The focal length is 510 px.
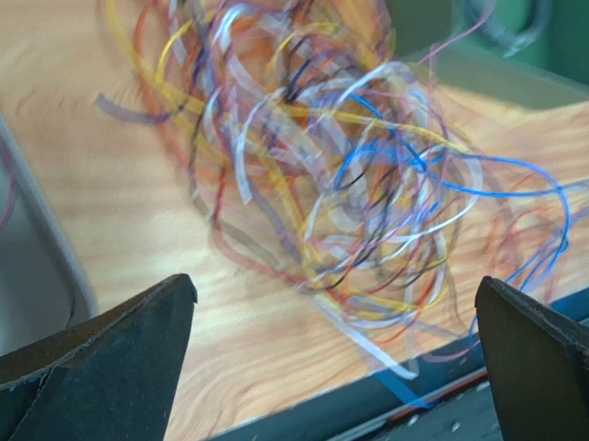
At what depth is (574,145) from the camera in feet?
1.508

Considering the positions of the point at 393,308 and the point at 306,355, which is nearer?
the point at 306,355

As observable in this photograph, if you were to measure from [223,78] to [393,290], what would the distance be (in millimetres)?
172

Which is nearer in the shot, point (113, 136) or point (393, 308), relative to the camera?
point (113, 136)

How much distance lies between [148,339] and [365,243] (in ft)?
0.670

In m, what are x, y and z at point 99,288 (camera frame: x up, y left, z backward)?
(-0.031, 0.087, -0.235)

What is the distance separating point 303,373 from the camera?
28.8cm

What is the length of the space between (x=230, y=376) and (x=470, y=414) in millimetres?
198

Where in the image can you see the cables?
[323,141]

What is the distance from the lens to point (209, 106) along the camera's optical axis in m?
0.241

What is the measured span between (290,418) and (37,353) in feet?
0.742

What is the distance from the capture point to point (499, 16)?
40.3cm

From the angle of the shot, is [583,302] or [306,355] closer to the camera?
[306,355]

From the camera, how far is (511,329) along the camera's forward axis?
4.57 inches

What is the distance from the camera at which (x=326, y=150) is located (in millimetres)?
280

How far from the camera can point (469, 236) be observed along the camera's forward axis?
0.370m

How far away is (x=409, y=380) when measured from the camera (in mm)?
336

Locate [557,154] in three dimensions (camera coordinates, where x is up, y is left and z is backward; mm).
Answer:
(61, -240, -442)
